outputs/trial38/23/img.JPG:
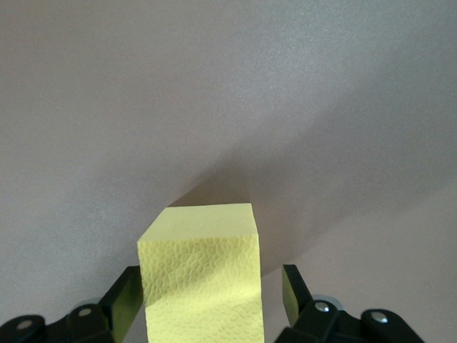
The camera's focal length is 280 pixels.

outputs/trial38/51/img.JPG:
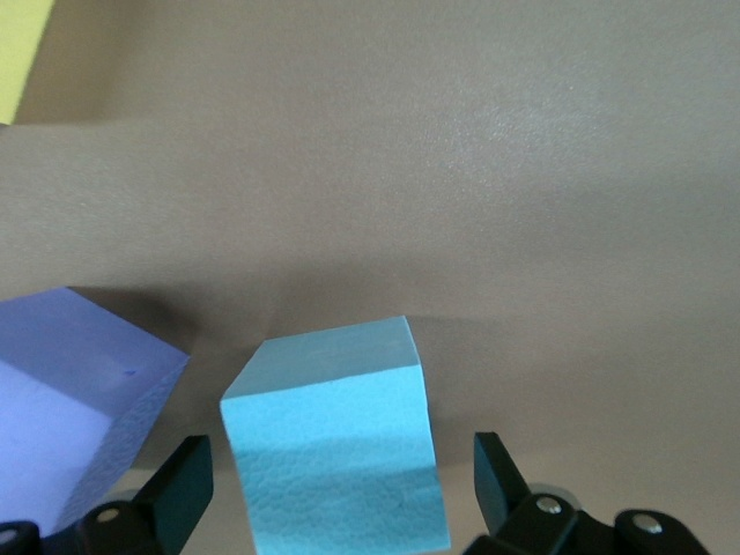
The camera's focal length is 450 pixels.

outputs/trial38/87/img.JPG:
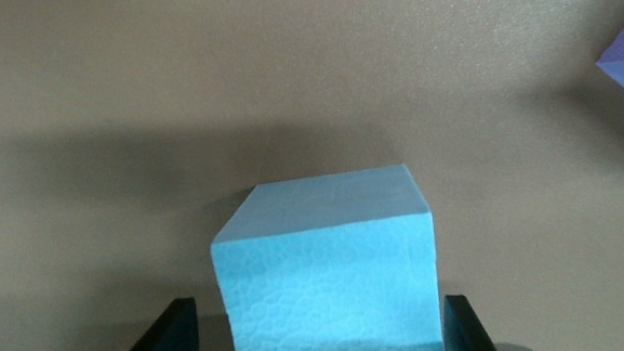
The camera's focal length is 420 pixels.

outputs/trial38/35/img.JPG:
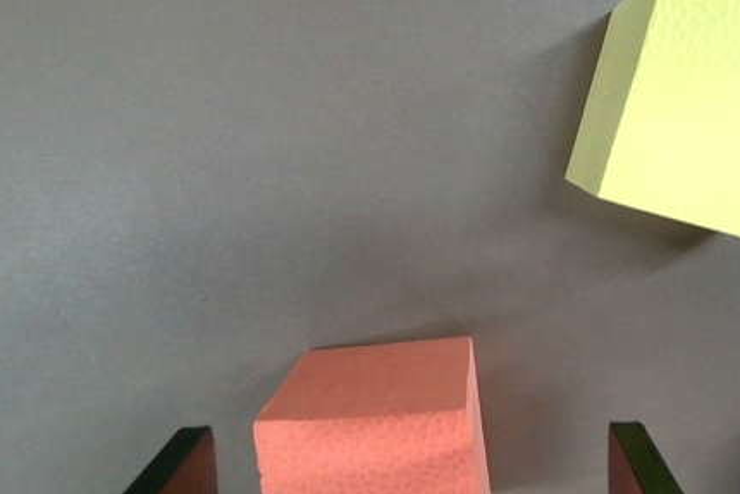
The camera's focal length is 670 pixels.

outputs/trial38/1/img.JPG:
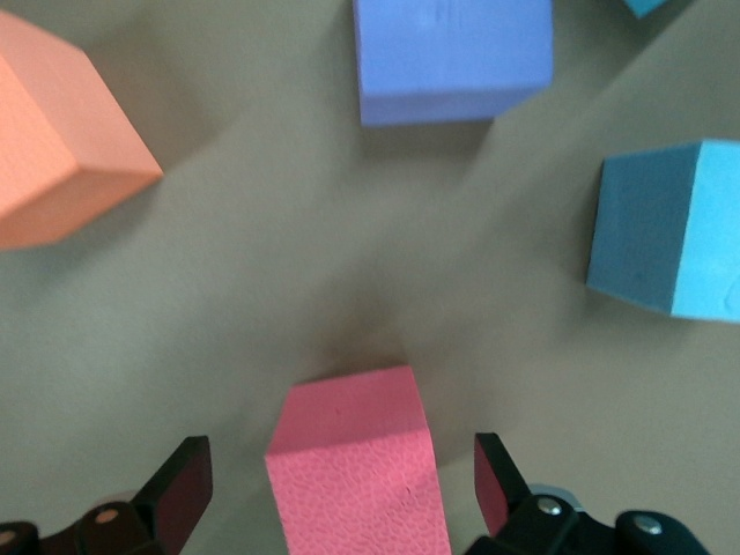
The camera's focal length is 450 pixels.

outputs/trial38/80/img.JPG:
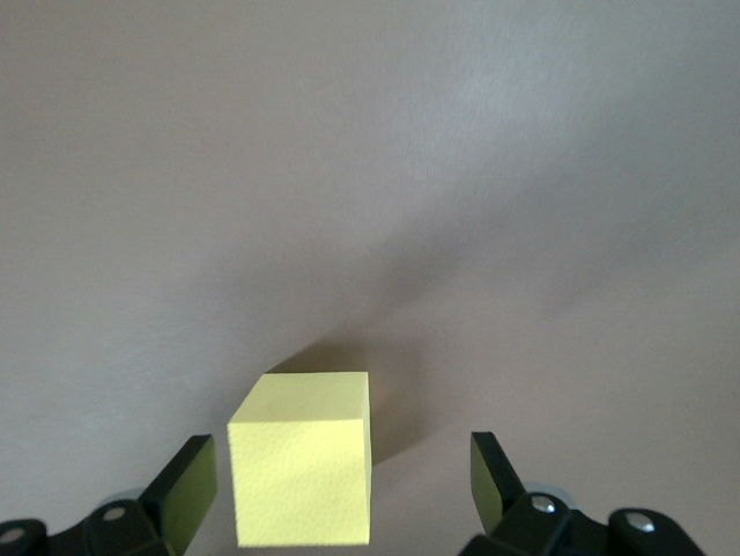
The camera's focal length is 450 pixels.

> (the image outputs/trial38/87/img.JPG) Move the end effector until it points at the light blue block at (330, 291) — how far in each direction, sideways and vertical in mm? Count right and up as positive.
+5, +28
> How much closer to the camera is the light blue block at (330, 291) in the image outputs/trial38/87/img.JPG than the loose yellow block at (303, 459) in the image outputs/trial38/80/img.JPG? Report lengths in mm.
86
